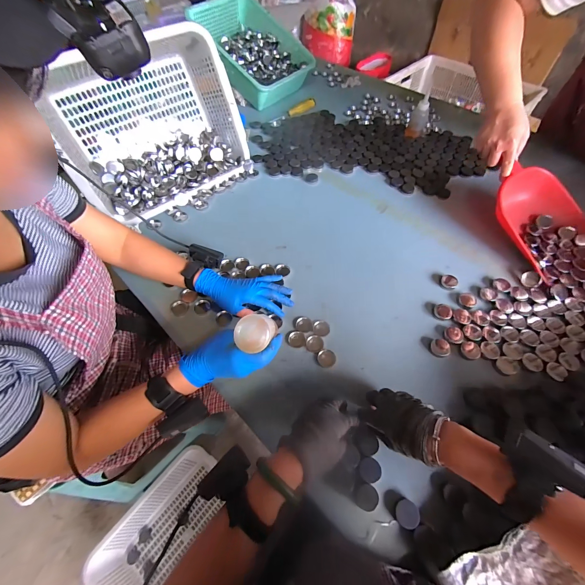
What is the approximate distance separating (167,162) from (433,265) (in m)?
0.750

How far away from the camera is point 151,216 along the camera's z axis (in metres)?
0.729

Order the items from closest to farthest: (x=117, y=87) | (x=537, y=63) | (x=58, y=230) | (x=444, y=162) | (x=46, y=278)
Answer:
1. (x=46, y=278)
2. (x=58, y=230)
3. (x=117, y=87)
4. (x=444, y=162)
5. (x=537, y=63)

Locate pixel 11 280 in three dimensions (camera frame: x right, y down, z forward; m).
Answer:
(-0.337, -0.014, 0.332)

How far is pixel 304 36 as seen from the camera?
78.87 inches

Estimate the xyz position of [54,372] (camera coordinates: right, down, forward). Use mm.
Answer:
(-288, 97, 335)

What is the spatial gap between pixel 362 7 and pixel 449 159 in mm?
1987

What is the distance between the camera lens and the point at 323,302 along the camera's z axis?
0.598 m

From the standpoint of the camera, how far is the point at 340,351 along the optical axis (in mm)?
531

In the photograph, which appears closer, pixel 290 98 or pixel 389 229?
pixel 389 229

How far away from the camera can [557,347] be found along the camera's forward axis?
0.526 meters

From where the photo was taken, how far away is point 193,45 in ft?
2.238

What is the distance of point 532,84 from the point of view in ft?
5.123

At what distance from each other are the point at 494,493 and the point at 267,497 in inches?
10.38

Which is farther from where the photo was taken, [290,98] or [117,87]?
[290,98]

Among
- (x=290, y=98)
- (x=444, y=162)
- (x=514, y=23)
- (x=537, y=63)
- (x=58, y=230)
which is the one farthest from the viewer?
(x=537, y=63)

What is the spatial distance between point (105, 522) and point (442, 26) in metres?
3.058

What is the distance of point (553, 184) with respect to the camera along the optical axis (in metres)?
0.639

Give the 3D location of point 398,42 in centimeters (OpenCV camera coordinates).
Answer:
(75.5, -177.7, 197.1)

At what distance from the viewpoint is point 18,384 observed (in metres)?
0.301

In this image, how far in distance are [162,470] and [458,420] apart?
2.920ft

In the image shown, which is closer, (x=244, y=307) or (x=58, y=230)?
(x=58, y=230)

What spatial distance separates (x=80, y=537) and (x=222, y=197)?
1.190 meters
